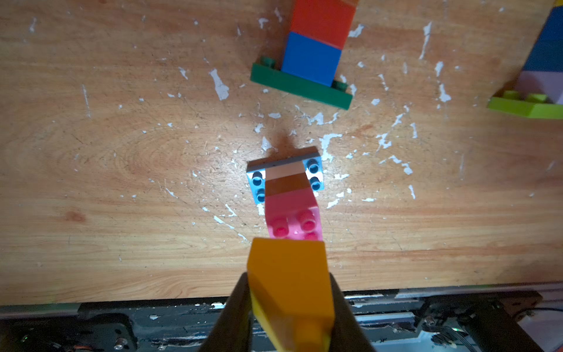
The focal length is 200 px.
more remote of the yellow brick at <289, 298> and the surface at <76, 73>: The surface at <76, 73>
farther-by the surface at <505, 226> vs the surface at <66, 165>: 83 millimeters
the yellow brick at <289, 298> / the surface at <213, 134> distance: 127 millimeters
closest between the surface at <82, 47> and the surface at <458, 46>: The surface at <82, 47>
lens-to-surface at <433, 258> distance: 251 millimeters
